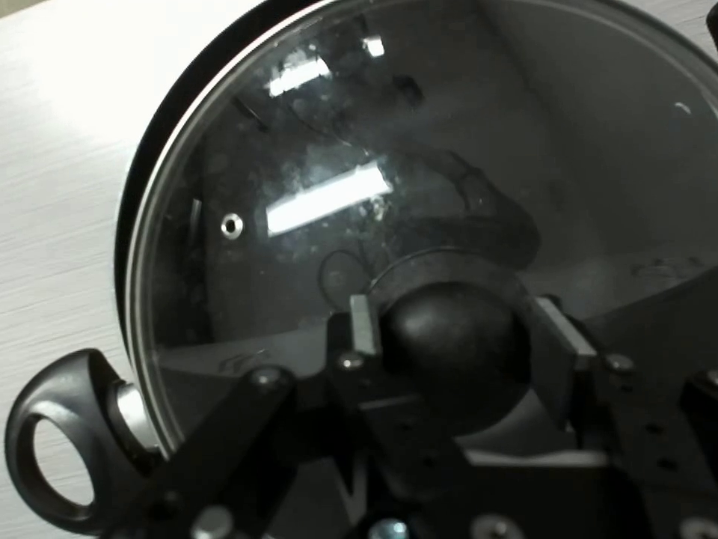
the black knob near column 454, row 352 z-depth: 14.8 cm.
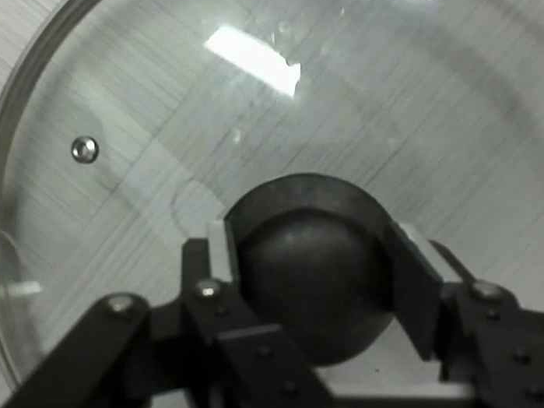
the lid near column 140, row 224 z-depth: 23.0 cm.
